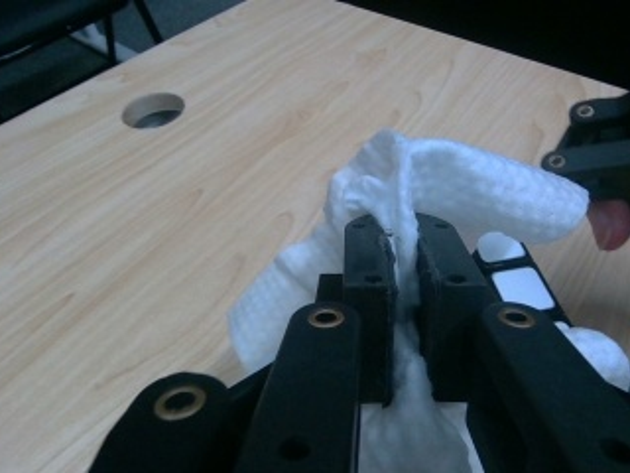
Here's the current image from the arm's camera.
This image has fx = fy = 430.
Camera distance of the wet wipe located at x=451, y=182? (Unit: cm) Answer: 10.3 centimetres.
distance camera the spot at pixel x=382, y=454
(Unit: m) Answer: 0.077 metres.
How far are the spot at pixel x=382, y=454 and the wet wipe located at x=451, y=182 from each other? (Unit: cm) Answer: 6.3 centimetres.
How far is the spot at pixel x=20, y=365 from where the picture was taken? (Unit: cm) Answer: 22.7 centimetres.
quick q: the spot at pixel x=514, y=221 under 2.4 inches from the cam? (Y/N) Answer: N.
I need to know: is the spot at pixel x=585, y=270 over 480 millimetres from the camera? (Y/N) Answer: N.
